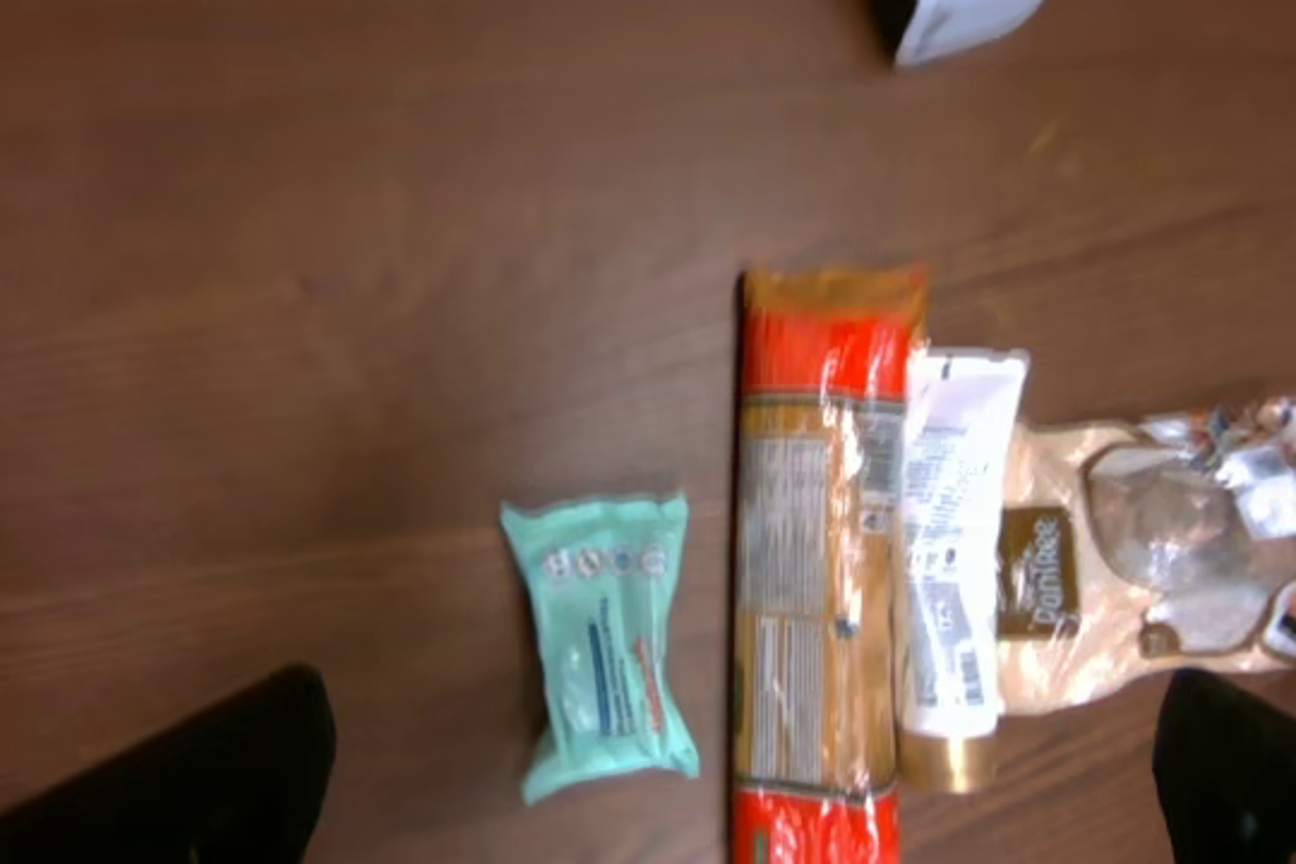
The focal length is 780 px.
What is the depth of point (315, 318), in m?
0.36
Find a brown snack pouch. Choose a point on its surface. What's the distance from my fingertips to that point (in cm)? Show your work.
Where the fingertips would meet: pixel (725, 709), depth ≈ 9.5 cm
Brown snack pouch: pixel (834, 320), depth ≈ 37.4 cm
Ahead = object depth - fingertip depth = 37.4 - 9.5 = 27.9 cm
Right of the fingertips ≈ 4.9 cm
Down from the fingertips ≈ -8.8 cm
Straight-line distance = √(ahead² + right² + down²) = √(27.9² + 4.9² + (-8.8)²) = 29.7 cm
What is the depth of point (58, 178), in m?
0.34
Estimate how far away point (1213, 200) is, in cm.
46.7
